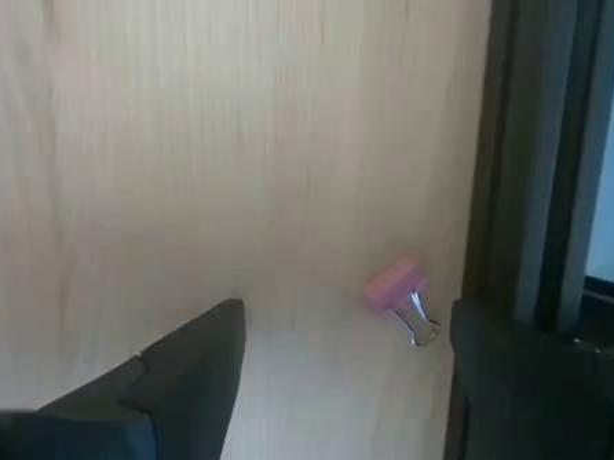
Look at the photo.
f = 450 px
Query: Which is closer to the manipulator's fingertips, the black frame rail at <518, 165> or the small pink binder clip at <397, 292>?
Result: The small pink binder clip.
